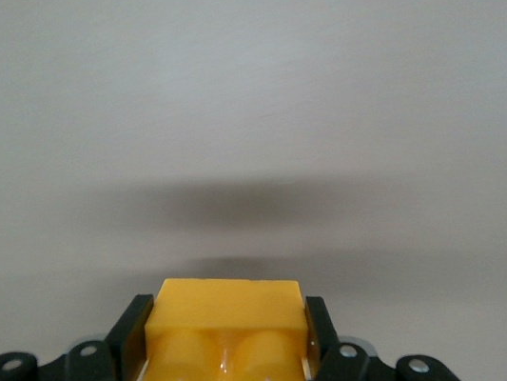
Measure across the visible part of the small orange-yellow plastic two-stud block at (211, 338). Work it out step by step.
True span ≈ 6.0 cm
Edge pixels: (146, 338), (306, 338)
Apparent span = 306 − 146 = 160 px
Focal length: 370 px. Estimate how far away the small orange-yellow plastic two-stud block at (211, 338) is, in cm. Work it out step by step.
Depth = focal length × true span / apparent span = 370 × 6.0 / 160 = 13.9 cm
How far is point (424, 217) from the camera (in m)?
0.24
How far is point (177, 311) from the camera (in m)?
0.15
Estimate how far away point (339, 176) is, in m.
0.24
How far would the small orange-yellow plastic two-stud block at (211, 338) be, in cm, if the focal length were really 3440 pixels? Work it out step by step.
Depth = focal length × true span / apparent span = 3440 × 6.0 / 160 = 129.0 cm
